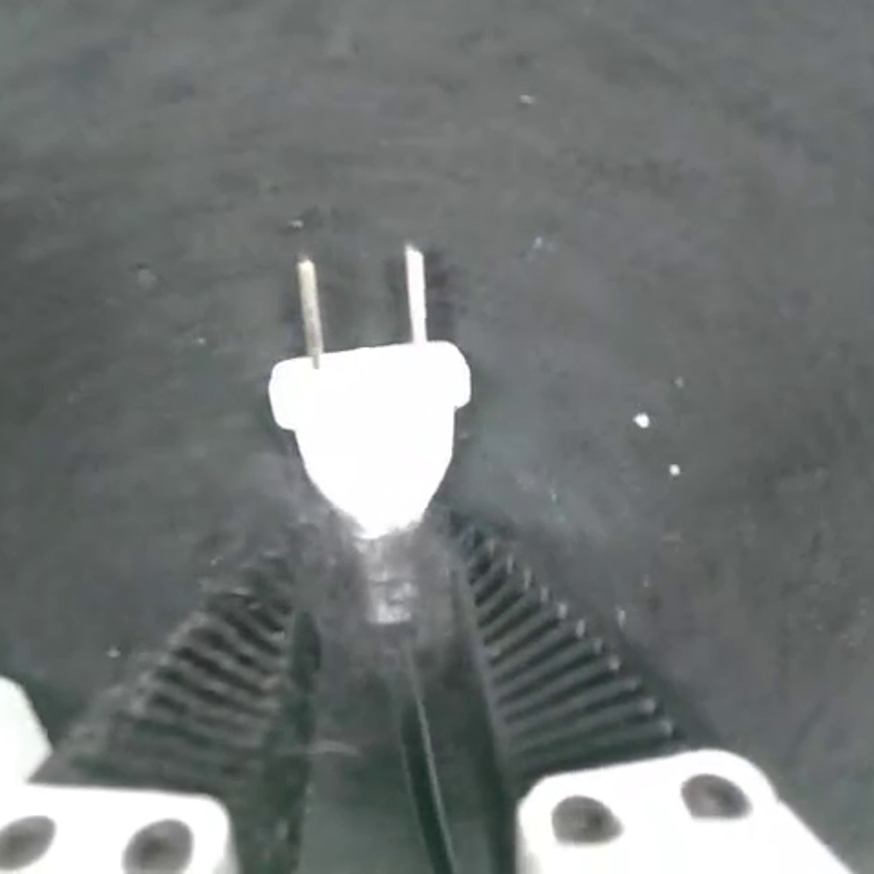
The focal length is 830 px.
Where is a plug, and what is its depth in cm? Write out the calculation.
Position in the image: (370, 426)
Edges: (279, 423), (459, 351)
Size in pixels = sqrt((459 - 279)^2 + (423 - 351)^2) = 194 px
Physical size ≈ 2.4 cm
Distance = focal length * physical size / size in pixels = 830 * 2.4 / 194 = 10.3 cm
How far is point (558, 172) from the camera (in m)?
0.100
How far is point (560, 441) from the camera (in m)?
0.112
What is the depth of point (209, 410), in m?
0.106
